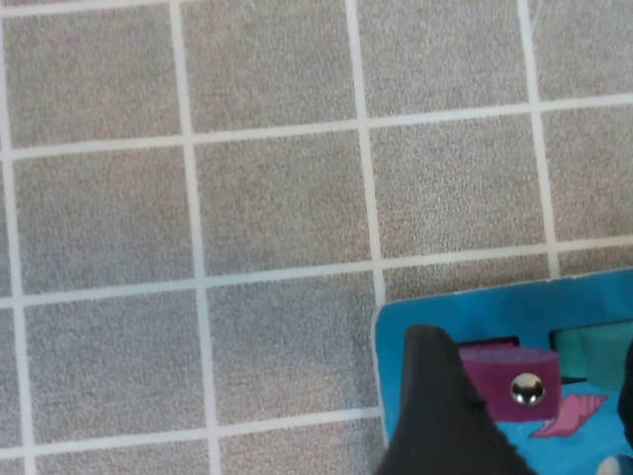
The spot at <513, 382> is 3.9 cm above the table.
